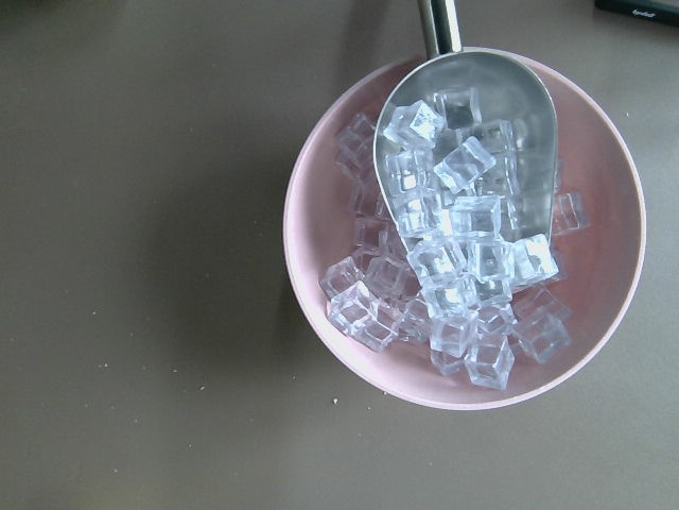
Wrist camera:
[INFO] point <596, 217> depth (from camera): 30.7 centimeters.
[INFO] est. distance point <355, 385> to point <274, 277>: 10.1 centimeters.
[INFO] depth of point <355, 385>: 36.8 centimeters.
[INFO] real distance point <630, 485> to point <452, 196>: 27.6 centimeters.
